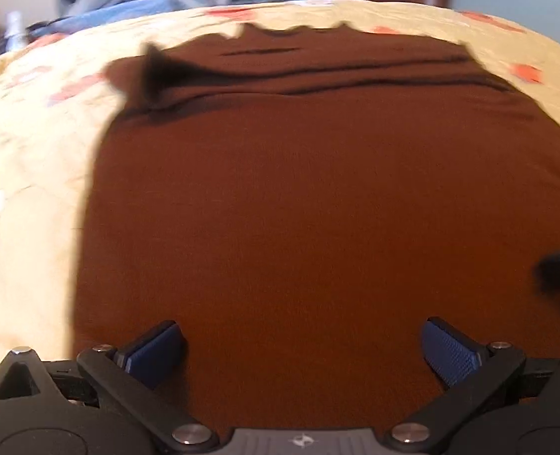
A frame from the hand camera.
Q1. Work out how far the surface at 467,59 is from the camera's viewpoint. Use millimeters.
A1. Its depth is about 442 mm.

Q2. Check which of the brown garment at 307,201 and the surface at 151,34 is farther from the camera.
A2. The surface at 151,34, it's more distant.

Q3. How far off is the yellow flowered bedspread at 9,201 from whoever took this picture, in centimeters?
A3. Approximately 24.0 cm.

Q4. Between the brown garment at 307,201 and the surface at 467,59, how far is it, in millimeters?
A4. Approximately 394 mm.

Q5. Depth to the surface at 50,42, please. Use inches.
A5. Approximately 26.3 in.

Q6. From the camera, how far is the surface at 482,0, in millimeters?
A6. About 1137 mm.

